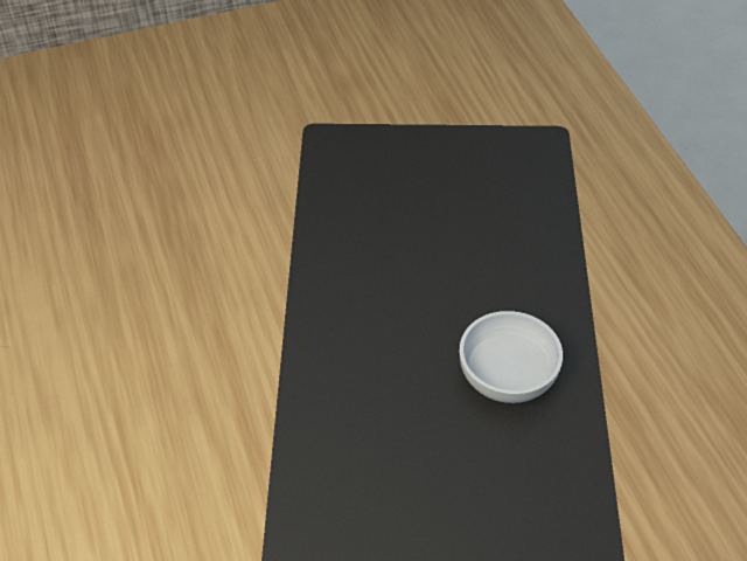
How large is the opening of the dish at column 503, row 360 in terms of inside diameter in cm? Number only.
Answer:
7.8
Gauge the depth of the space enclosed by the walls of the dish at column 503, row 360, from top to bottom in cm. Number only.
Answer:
2.1
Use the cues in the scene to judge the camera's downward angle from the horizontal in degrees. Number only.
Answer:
50
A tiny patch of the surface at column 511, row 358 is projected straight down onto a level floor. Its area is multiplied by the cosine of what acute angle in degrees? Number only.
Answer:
0
